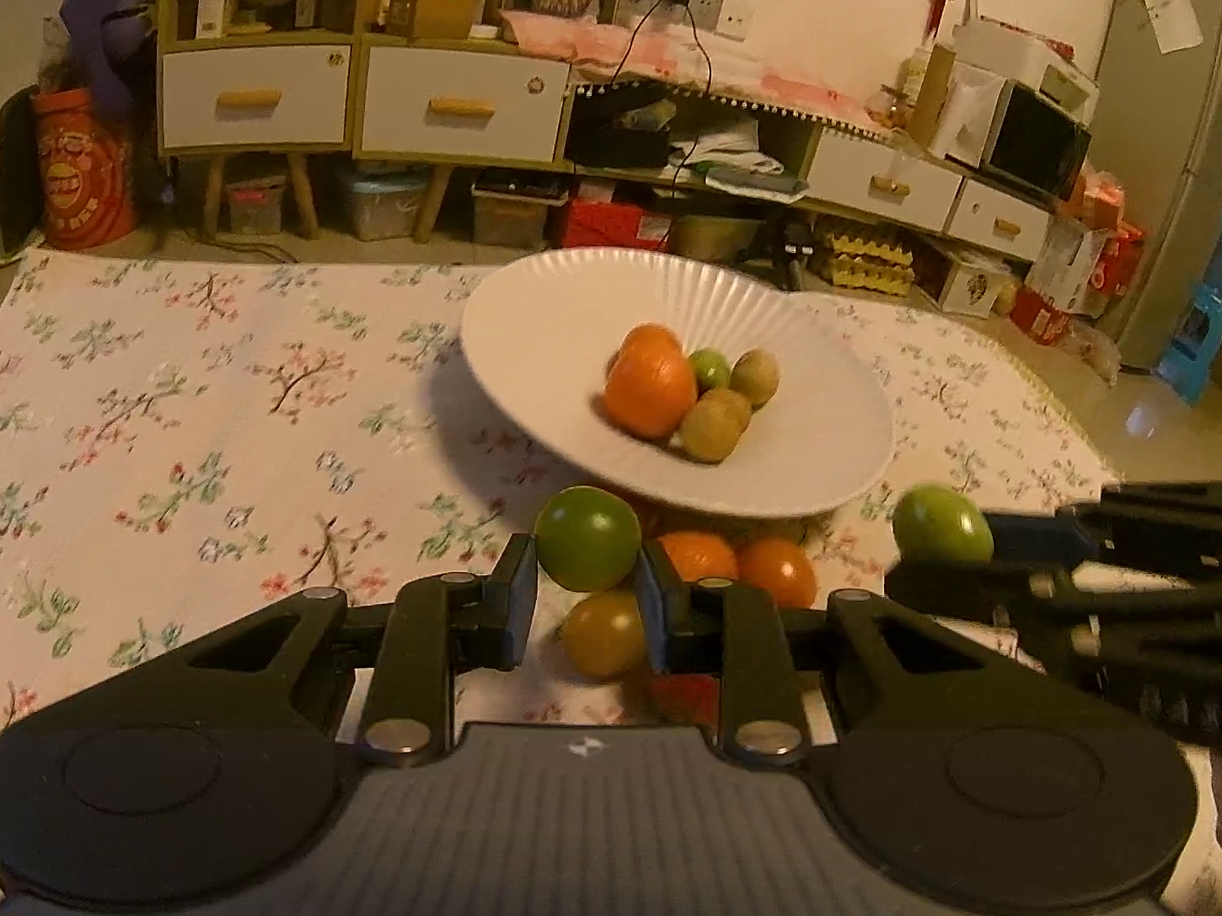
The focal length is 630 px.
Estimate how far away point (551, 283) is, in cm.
33.2
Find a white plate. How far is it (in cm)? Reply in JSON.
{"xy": [570, 304], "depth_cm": 33.2}
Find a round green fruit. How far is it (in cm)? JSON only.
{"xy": [587, 539], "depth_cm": 14.5}
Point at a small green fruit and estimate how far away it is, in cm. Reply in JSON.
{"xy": [710, 368], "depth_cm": 30.4}
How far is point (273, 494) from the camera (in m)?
0.223
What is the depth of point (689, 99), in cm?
115.5
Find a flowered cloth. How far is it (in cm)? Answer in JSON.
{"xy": [182, 422], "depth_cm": 23.8}
